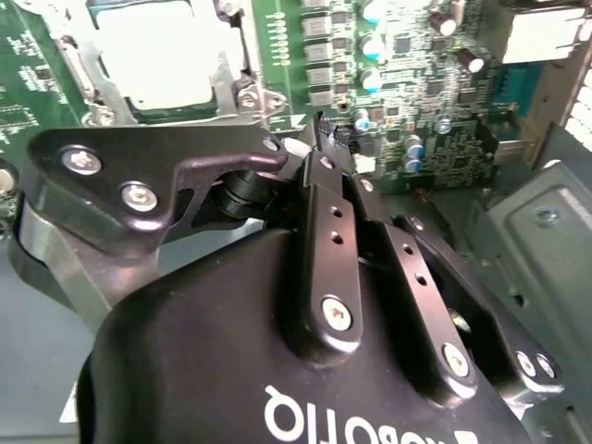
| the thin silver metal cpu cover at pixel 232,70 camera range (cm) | 16.1 |
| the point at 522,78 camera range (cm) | 15.8 |
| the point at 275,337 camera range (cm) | 6.7 |
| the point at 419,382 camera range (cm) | 7.3 |
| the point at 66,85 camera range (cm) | 17.0 |
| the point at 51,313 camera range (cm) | 18.1 |
